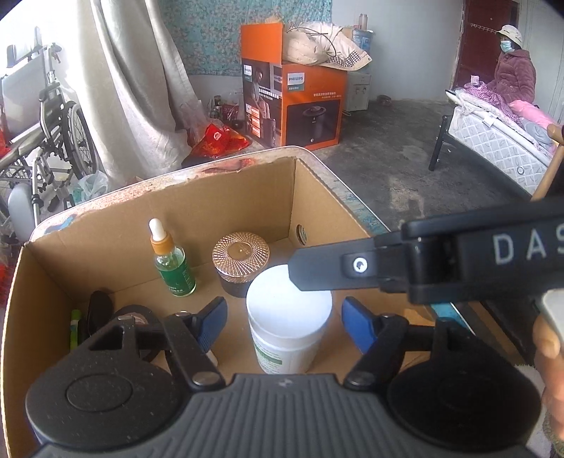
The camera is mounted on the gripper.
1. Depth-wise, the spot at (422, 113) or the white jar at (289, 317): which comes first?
Should be the white jar at (289, 317).
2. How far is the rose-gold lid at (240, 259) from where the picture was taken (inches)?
Its depth is about 10.1 in.
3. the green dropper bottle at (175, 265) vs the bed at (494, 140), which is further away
The bed is further away.
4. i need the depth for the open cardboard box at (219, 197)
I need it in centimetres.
It's 25.5 cm away.
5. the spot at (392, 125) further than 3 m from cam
Nope
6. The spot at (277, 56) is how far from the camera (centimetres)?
102.4 cm, roughly.
